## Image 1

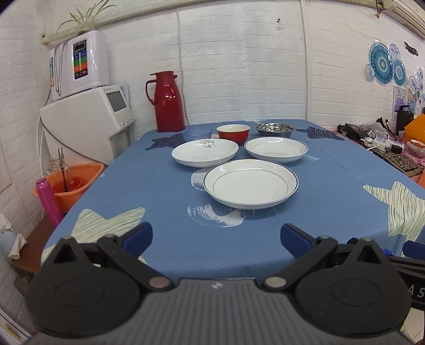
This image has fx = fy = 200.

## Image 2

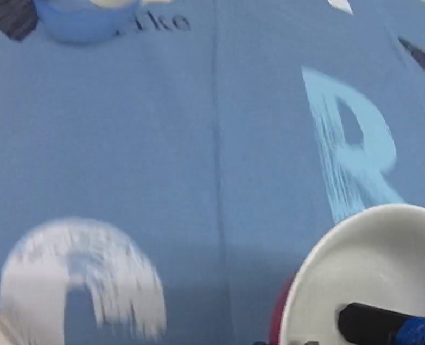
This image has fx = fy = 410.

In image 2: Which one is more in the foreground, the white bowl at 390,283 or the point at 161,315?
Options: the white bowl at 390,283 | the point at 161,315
the white bowl at 390,283
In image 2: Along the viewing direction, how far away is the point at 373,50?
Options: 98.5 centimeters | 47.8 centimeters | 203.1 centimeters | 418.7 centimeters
47.8 centimeters
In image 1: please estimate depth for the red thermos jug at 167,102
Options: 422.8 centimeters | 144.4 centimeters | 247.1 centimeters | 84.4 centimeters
84.4 centimeters
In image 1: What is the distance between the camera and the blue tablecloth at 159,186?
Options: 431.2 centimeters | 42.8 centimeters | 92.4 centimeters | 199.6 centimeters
42.8 centimeters
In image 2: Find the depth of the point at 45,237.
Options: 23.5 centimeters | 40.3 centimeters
23.5 centimeters
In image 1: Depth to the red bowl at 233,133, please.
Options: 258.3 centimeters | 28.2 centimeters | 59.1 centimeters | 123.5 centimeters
59.1 centimeters
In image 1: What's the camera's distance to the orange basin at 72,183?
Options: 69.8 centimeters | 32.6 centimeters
69.8 centimeters
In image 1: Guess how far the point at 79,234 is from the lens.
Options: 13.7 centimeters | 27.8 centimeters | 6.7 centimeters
27.8 centimeters
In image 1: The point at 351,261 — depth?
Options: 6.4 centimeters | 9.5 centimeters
6.4 centimeters
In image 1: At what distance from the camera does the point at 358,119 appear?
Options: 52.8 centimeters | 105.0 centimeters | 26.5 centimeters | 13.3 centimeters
105.0 centimeters
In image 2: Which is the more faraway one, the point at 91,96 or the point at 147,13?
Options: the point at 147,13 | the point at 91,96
the point at 147,13
